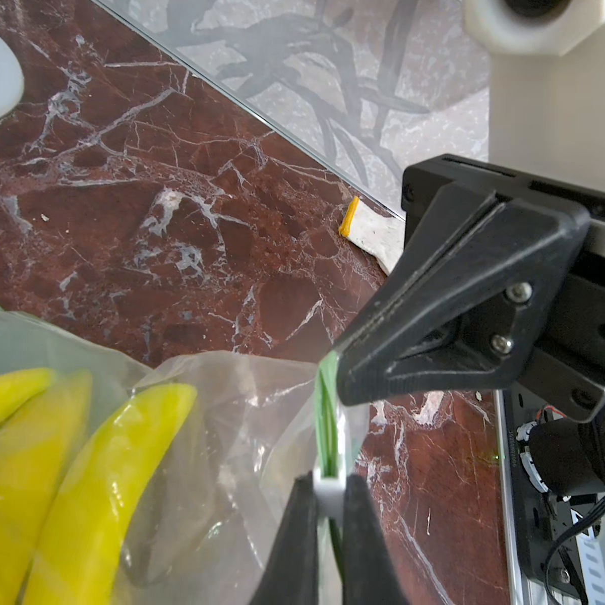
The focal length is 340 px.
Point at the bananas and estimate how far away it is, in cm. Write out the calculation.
Position in the image: (101, 471)
Edge pixels: (64, 477), (136, 507)
Size in pixels = √((136 - 64)² + (507 - 477)²) = 78 px
Real size ≈ 3.2 cm
Depth = focal length × real size / size in pixels = 340 × 3.2 / 78 = 13.9 cm
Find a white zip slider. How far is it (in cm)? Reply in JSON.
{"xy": [328, 491], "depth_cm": 8.6}
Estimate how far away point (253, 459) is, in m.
0.223
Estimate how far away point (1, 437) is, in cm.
14.4
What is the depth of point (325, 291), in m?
0.328
